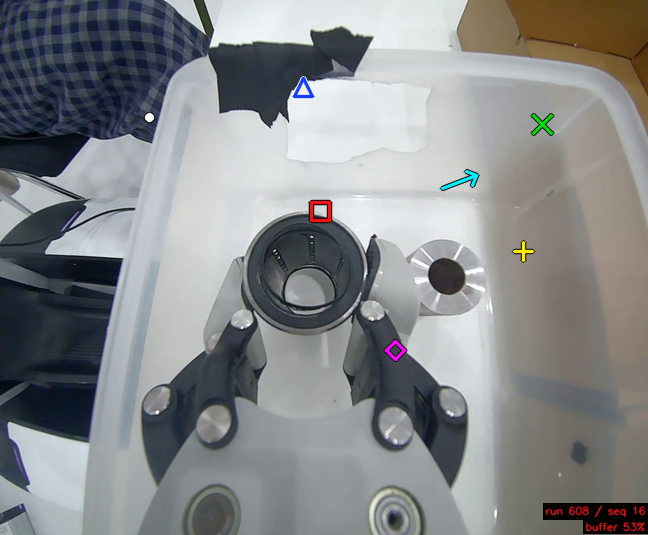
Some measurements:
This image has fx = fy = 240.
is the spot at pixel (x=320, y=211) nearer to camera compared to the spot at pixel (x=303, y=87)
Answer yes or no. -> no
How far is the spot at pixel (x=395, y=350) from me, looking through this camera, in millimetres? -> 75 millimetres
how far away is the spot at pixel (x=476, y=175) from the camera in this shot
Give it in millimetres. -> 156 millimetres
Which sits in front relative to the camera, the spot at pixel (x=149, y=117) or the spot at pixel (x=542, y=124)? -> the spot at pixel (x=542, y=124)
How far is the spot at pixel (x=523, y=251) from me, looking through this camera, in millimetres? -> 137 millimetres
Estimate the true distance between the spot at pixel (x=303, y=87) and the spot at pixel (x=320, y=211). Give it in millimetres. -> 89 millimetres
